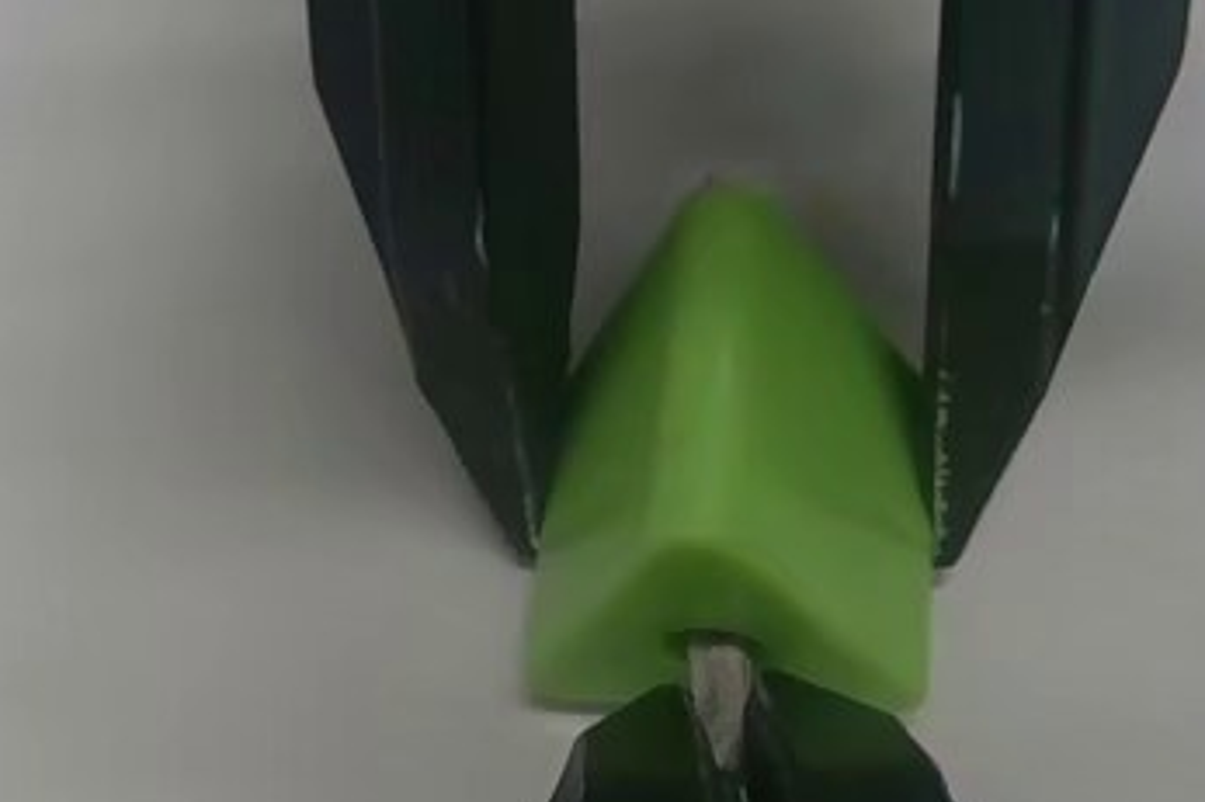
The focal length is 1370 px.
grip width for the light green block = 2.8 cm
